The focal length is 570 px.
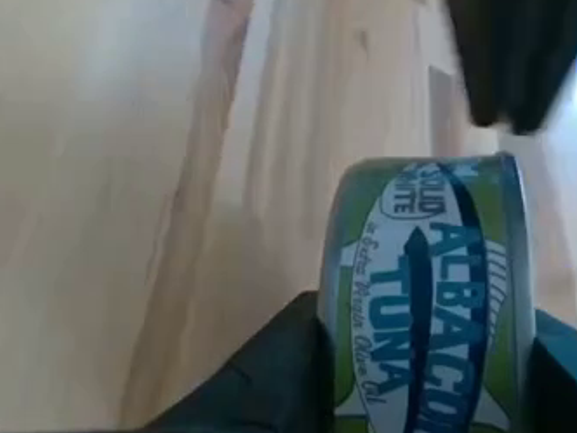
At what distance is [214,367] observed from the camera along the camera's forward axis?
153 millimetres

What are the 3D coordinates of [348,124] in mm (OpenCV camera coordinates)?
(24, -36, 221)

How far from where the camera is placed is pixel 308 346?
3.19 inches

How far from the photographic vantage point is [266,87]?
0.680ft

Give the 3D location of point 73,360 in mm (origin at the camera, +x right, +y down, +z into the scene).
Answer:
(-49, 34, 138)

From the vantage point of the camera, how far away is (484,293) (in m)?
0.086

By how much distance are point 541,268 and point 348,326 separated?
18.6cm

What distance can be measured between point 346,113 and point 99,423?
0.463 ft

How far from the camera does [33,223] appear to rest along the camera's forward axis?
14.8cm

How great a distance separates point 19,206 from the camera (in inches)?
5.83

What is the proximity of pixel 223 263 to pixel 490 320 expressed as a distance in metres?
0.097

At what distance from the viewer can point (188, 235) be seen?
0.546 ft

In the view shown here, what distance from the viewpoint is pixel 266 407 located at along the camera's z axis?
6.4 cm

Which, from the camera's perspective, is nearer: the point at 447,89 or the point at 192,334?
the point at 192,334

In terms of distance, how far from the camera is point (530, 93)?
0.101m

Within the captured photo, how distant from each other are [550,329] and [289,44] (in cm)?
16.9

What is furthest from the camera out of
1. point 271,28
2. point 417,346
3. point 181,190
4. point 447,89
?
point 447,89

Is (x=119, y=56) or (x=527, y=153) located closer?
(x=119, y=56)

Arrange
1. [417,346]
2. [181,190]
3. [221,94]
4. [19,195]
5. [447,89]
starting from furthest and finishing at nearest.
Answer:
[447,89] → [221,94] → [181,190] → [19,195] → [417,346]

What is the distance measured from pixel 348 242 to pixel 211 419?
0.045m

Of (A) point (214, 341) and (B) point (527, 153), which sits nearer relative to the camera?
(A) point (214, 341)

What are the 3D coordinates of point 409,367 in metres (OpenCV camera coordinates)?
(0.019, 0.024, 0.086)

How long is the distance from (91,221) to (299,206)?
0.216 ft
